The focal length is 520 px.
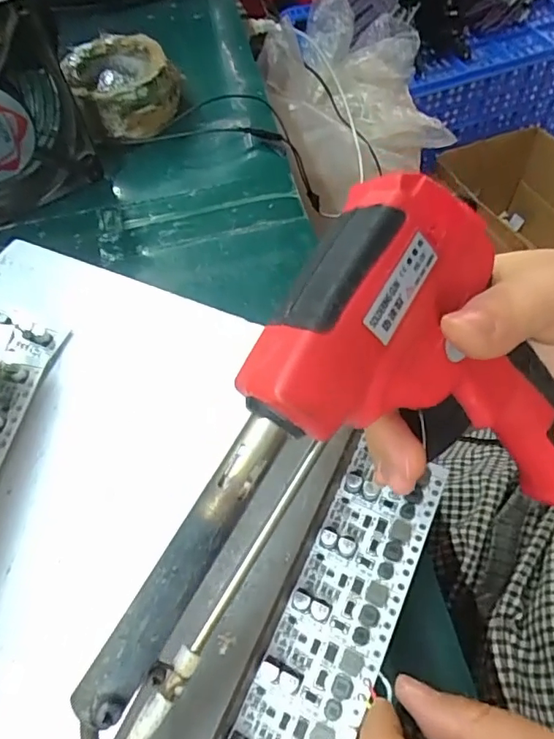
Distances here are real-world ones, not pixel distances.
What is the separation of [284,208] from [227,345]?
0.135m

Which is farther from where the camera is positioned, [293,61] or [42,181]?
[293,61]

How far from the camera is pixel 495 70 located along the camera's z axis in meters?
0.953

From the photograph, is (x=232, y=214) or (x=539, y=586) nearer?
(x=539, y=586)

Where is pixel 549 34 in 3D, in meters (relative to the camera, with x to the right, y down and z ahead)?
(0.537, -0.661, 1.003)

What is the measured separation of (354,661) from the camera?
183 mm

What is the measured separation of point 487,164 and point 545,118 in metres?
0.197

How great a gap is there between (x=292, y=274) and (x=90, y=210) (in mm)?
150

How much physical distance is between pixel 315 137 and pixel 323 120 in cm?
2.1

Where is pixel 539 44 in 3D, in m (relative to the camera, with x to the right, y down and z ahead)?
(0.516, -0.638, 1.002)

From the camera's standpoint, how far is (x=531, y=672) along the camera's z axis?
0.906ft

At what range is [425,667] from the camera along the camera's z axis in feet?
0.725

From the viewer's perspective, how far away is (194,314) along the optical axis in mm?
266

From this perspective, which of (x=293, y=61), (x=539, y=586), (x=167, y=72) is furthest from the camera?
(x=293, y=61)

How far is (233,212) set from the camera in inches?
13.64

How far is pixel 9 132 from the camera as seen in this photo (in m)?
0.315

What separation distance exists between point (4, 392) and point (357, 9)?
99.3cm

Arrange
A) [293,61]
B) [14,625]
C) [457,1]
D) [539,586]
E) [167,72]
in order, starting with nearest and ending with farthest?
[14,625] → [539,586] → [167,72] → [293,61] → [457,1]

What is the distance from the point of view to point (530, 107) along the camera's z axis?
106.0 cm

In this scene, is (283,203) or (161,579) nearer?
(161,579)

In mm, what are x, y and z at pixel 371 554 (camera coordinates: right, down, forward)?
(36, 70, 200)

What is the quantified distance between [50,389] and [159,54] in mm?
274

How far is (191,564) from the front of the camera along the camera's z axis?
0.137 m
